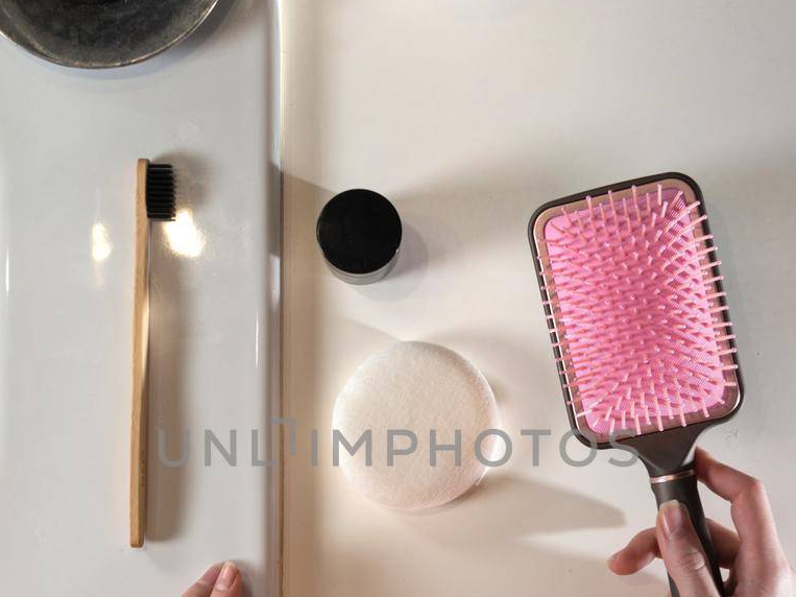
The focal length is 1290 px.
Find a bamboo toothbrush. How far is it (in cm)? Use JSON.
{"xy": [141, 330], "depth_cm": 61.4}
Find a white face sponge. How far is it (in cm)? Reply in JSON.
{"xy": [414, 426], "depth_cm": 63.4}
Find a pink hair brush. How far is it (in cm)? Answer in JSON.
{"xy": [640, 326], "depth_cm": 60.5}
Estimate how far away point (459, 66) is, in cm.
65.5
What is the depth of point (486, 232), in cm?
65.1
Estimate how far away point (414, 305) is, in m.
0.65
